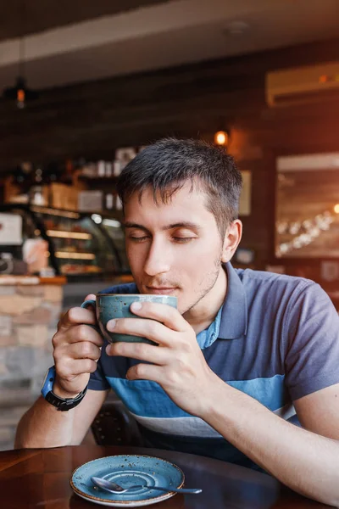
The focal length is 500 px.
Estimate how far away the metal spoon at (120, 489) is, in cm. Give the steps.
Opposite edges: (91, 480), (201, 492)
Real size parallel to the image plane: about 18.9 cm
Size in pixels = sqrt((201 - 91)^2 + (492 - 480)^2) = 111 px
Depth = focal length * real size / size in pixels = 500 * 18.9 / 111 = 85.1 cm
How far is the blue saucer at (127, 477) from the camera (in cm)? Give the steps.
Opposite edges: (70, 480), (184, 480)
Real size parallel to the image plane: about 20.6 cm
Size in pixels = 184 - 70 = 114 px
Depth = focal length * real size / size in pixels = 500 * 20.6 / 114 = 90.4 cm
